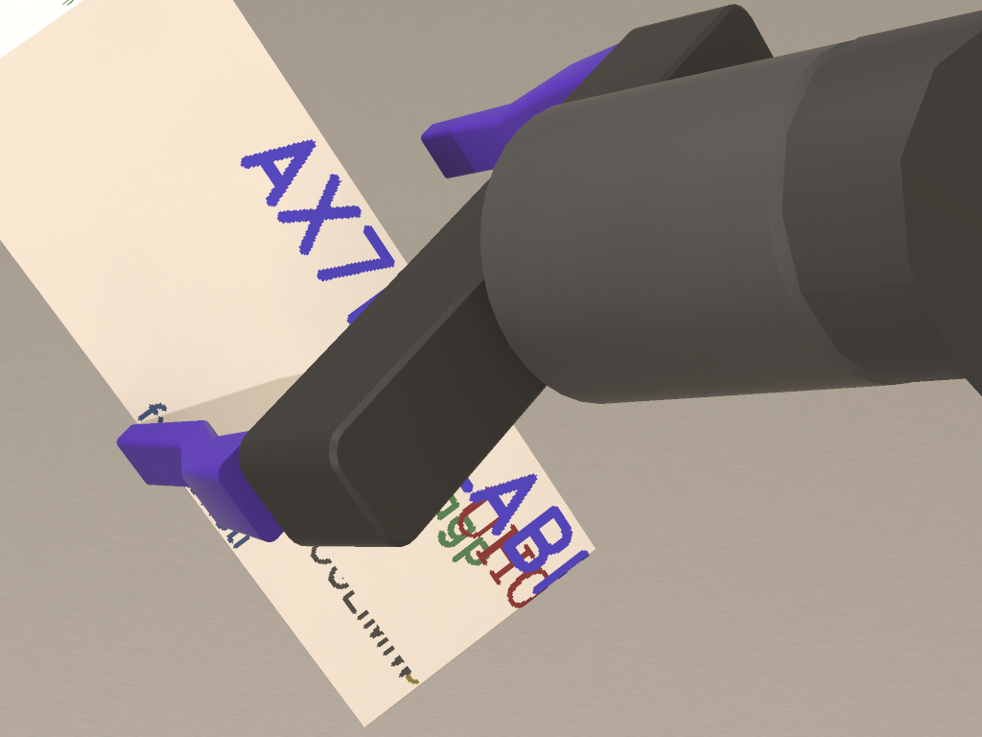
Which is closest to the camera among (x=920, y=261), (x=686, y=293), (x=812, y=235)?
(x=920, y=261)

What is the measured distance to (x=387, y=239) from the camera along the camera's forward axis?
0.47m

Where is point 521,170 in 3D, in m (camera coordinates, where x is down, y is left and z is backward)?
(-0.035, -0.005, -0.393)

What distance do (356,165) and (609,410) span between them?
484 mm

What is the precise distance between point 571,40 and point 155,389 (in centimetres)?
208.6

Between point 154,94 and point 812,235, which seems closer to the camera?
point 812,235

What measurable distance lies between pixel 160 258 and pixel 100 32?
0.156 feet

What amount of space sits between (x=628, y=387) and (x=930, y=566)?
57.20 inches

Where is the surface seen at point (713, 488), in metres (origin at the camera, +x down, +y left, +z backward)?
(0.103, -0.191, -1.879)

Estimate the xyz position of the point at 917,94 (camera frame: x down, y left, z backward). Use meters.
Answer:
(-0.041, -0.063, -0.326)

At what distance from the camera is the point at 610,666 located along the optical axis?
1.71 m

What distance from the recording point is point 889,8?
2.55 metres

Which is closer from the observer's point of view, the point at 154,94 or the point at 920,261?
the point at 920,261

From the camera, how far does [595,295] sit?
1.237ft

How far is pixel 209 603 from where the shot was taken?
177.8 centimetres

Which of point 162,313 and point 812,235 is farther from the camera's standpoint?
point 162,313

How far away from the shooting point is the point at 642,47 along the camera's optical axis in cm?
45.6

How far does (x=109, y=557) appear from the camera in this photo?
1824 millimetres

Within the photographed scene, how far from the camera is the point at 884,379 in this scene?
35.5 cm

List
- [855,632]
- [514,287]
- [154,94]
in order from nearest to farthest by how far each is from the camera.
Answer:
[514,287] < [154,94] < [855,632]

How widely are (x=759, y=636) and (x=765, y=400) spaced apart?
30.2 centimetres

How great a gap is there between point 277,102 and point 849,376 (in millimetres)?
150

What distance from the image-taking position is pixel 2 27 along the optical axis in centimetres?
45.4
